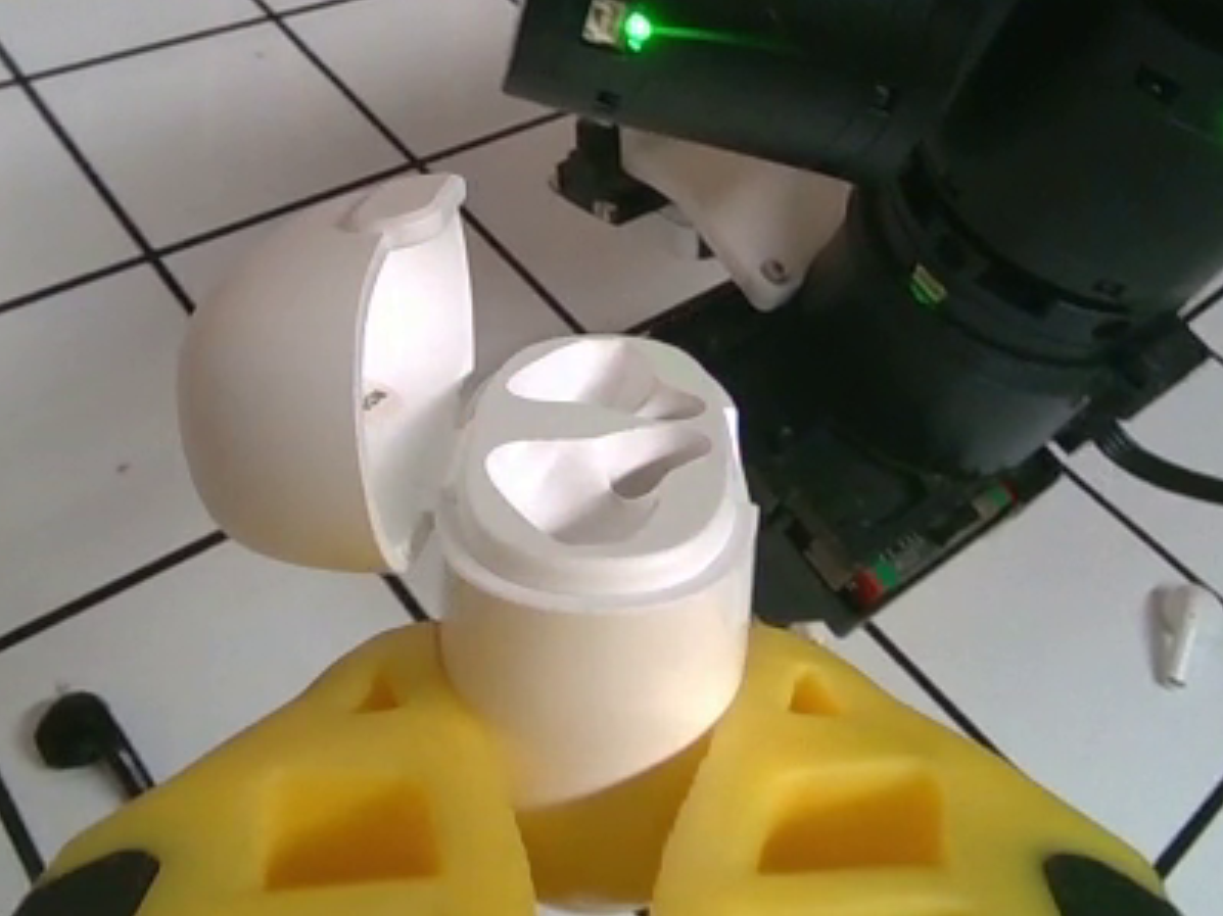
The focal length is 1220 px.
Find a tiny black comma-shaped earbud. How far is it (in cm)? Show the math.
Pixel: (81, 730)
Edges: (58, 770), (123, 730)
Size in pixels = √((123 − 58)² + (770 − 730)²) = 76 px
True size ≈ 1.5 cm
Depth = focal length × true size / size in pixels = 1220 × 1.5 / 76 = 24.1 cm
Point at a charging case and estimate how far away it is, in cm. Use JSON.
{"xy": [593, 565], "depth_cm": 7.2}
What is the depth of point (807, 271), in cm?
24.5
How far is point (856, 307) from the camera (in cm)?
22.2
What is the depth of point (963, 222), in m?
0.195
